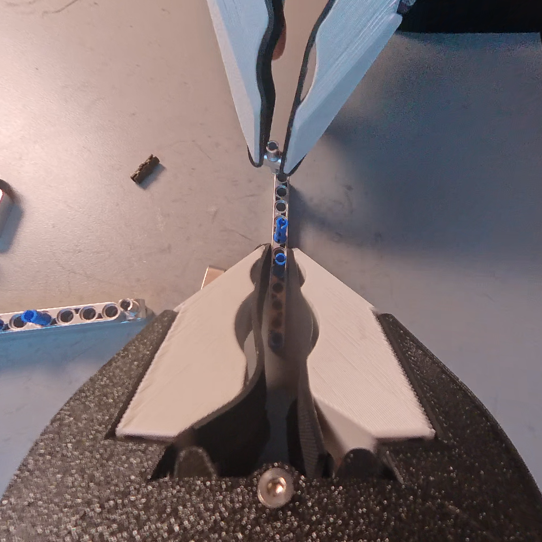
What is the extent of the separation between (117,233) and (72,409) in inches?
3.93

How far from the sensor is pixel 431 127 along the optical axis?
0.611 ft

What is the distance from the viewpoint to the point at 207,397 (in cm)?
7.0

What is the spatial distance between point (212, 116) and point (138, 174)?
5.2cm

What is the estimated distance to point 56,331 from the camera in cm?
13.6

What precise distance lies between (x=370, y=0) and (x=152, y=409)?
0.417 feet

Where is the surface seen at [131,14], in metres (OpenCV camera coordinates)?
(-0.078, -0.143, 0.189)

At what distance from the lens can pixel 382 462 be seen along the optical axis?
5.8cm

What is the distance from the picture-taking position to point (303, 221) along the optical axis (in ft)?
0.532

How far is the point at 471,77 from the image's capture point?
0.657 ft

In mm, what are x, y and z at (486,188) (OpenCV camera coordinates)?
(121, -46, 178)

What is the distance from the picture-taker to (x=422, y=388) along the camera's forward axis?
0.234ft

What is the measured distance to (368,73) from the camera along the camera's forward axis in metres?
0.194

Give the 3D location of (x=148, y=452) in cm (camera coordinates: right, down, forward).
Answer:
(-2.3, 3.5, 6.0)

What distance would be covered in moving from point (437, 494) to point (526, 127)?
0.228m

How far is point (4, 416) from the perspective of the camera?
0.411 feet

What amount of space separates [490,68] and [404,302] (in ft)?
0.556
